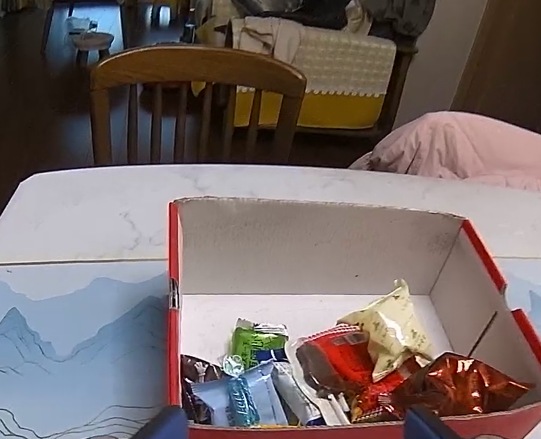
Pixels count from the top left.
[INFO] depth at the worktop @ (72, 227) (millimetres): 521
[INFO] depth gap the surface at (462, 75) vs the surface at (384, 346) (millimetres): 1891
[INFO] the surface at (28, 46)/the snacks @ (335, 370) closer to camera: snacks @ (335, 370)
[INFO] the surface at (279, 380) depth estimate (millimetres): 355
[INFO] the surface at (530, 41) camera depth (millimetres): 2191
[INFO] Euclidean the snacks @ (335, 370)–the worktop @ (72, 227) (millimetres): 328
[INFO] far object the surface at (408, 351) vs the surface at (94, 37): surface at (94, 37)
